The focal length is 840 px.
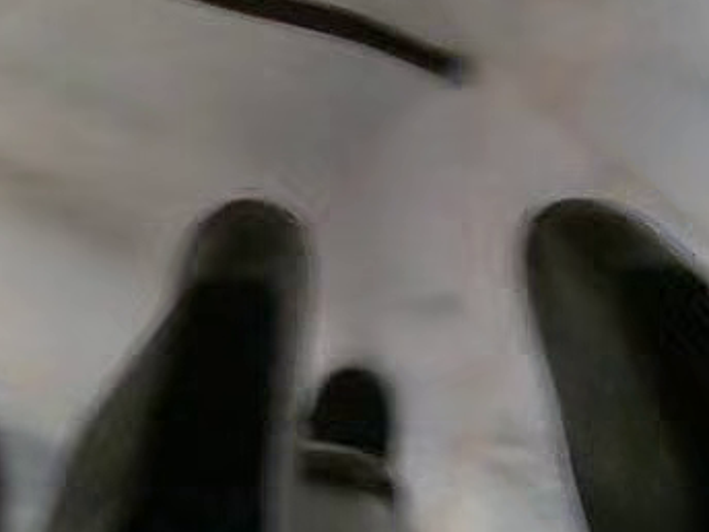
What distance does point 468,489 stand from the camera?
649 mm

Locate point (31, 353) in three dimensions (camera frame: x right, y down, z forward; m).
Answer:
(-0.250, 0.068, 0.646)

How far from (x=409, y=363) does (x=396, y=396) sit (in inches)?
1.06

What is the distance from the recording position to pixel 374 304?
0.649 m

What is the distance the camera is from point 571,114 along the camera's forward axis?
670 millimetres

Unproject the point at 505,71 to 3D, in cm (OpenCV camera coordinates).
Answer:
(12.5, -16.0, 67.5)

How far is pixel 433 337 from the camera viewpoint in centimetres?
64.9

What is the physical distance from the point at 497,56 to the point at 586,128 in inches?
3.68

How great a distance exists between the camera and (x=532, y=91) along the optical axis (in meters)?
0.672

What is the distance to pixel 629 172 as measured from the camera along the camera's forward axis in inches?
26.19

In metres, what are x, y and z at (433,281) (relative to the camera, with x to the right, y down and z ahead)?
(0.061, 0.011, 0.648)

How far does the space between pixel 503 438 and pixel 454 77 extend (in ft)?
0.935

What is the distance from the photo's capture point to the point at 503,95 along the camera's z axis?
668 mm

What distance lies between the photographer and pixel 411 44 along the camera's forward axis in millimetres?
667

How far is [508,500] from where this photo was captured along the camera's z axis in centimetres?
64.9
